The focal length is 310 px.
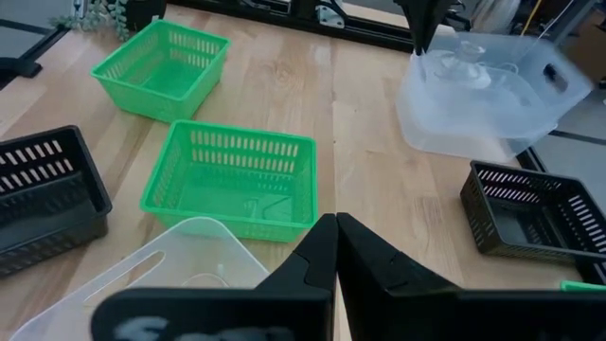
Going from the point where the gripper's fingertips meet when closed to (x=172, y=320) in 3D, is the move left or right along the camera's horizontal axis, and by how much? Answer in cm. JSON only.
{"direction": "left", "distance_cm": 2.6}

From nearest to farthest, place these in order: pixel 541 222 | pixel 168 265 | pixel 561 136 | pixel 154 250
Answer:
pixel 154 250 → pixel 168 265 → pixel 541 222 → pixel 561 136

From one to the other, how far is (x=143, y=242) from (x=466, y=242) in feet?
1.141

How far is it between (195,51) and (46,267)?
32.7cm

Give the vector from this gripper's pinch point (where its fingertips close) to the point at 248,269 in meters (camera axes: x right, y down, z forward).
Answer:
(-0.061, 0.069, 0.171)

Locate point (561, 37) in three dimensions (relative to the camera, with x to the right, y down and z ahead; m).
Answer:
(2.196, -1.162, 2.612)

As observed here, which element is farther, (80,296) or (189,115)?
(189,115)

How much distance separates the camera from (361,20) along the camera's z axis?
64.2 cm

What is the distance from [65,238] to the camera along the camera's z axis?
0.800 feet

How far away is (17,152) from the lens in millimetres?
273

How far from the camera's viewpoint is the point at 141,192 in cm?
31.8

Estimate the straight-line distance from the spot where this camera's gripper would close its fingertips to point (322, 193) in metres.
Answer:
0.254

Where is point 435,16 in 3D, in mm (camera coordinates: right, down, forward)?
(158, -189, 369)

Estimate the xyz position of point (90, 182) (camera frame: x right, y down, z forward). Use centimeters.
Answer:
(-20.6, 0.9, 29.4)

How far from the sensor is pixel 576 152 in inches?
77.42

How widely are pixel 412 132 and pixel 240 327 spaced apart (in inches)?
17.65

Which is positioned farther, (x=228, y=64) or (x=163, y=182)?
(x=228, y=64)

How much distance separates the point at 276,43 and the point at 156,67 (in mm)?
219

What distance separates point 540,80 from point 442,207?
0.867 ft

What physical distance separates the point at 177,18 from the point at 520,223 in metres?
0.630

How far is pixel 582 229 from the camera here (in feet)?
1.176

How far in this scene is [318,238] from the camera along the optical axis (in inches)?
3.25

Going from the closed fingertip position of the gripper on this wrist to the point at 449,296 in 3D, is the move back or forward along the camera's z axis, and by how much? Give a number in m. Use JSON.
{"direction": "back", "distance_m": 0.072}

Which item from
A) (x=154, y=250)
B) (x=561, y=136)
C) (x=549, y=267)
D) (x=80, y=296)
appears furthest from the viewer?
(x=561, y=136)

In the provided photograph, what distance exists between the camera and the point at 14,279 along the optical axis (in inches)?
9.72

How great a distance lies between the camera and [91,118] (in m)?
0.366

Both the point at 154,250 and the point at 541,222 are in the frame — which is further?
the point at 541,222
